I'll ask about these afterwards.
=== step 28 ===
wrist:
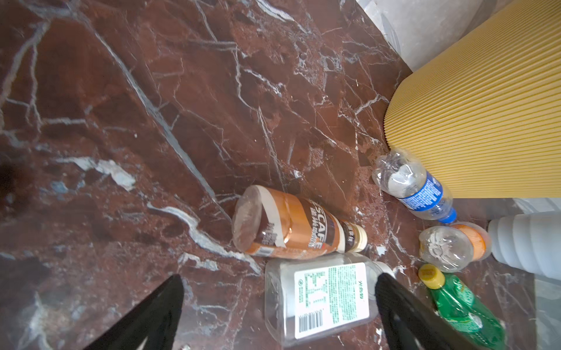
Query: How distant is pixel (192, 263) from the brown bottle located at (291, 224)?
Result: ~10.2 cm
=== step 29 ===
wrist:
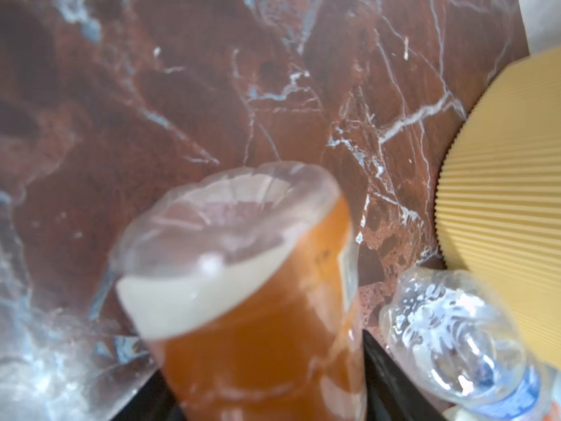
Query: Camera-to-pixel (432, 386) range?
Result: ~12.0 cm
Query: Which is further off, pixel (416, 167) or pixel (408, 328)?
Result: pixel (416, 167)
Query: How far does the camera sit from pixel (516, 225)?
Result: ~13.5 cm
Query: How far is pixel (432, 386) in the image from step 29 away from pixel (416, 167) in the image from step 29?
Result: ~11.8 cm
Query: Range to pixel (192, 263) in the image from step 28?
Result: ~18.5 cm
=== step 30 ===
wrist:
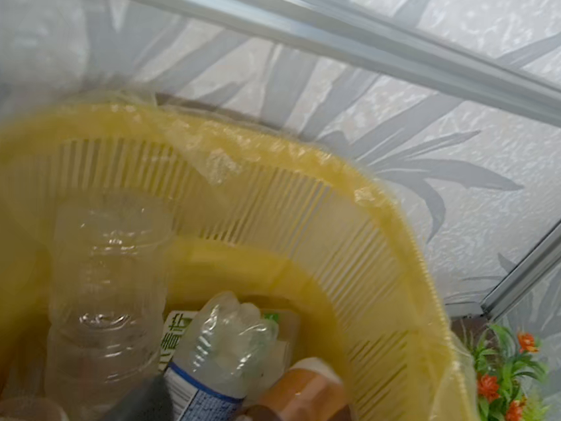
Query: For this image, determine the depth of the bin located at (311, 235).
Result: ~36.6 cm
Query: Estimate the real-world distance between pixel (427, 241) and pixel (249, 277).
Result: ~28.9 cm
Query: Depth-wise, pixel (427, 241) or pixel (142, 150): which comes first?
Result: pixel (142, 150)
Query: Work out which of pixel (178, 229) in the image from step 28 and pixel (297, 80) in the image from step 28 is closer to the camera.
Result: pixel (178, 229) in the image from step 28
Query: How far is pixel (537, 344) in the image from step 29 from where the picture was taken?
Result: ~16.6 cm
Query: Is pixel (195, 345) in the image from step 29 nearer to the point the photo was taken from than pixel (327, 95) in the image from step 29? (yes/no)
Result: yes
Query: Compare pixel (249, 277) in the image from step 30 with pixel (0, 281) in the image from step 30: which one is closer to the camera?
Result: pixel (0, 281) in the image from step 30
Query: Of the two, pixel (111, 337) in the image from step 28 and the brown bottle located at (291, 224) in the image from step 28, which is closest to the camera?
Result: pixel (111, 337) in the image from step 28
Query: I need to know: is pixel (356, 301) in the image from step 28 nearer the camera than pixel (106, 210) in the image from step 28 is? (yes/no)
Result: no
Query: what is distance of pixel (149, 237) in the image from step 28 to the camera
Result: ~17.4 cm
